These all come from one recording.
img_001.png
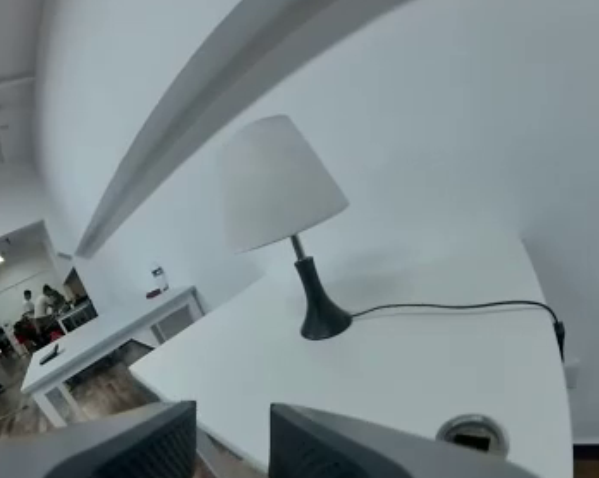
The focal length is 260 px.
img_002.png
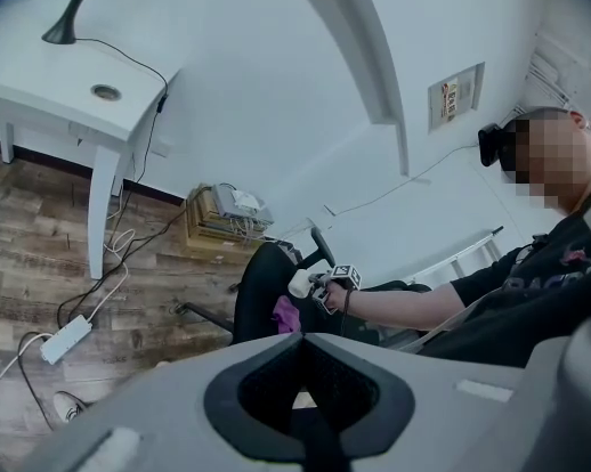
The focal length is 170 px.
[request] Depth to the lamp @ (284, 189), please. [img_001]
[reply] 14.0 inches.
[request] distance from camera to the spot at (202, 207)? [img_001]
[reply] Roughly 40.9 inches from the viewpoint.
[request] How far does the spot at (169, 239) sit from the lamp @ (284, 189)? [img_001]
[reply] Straight line: 45.0 inches.
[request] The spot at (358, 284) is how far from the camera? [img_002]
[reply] The camera is 20.5 inches from the spot at (358, 284).
